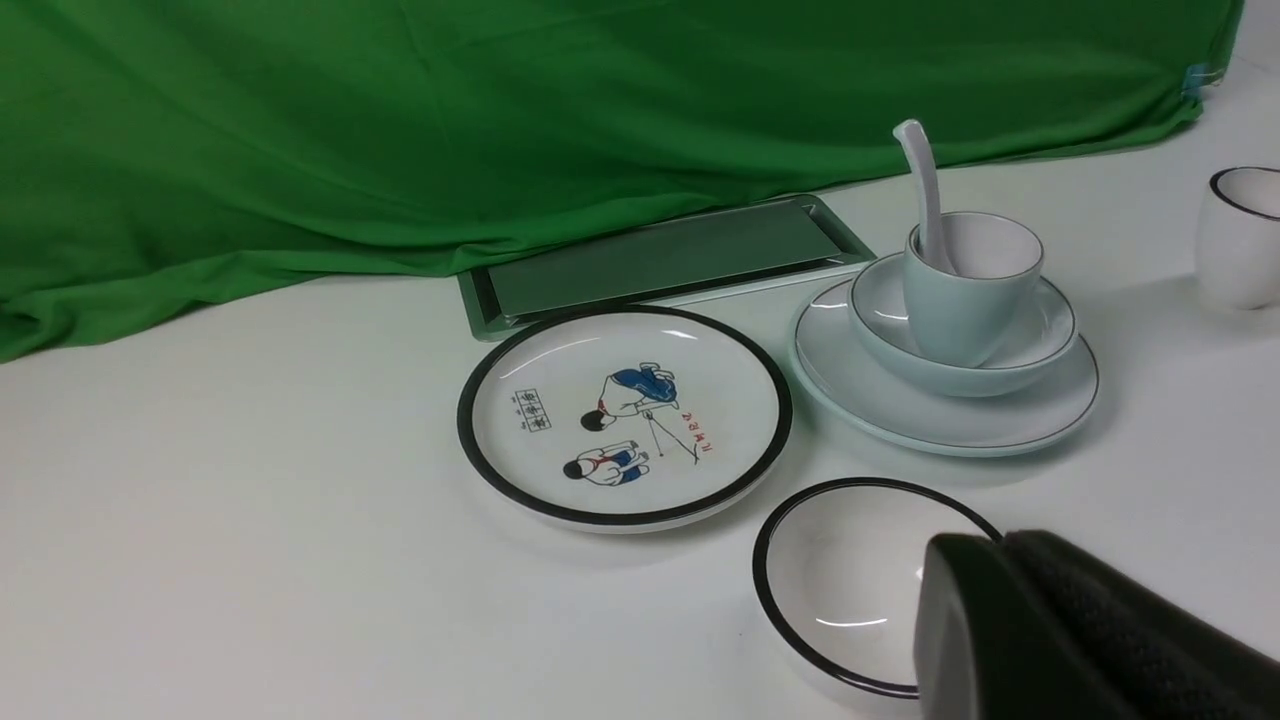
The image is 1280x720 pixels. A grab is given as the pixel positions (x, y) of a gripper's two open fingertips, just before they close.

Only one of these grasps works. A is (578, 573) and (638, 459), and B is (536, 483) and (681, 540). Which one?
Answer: A

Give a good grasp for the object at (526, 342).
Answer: [[519, 550], [564, 439]]

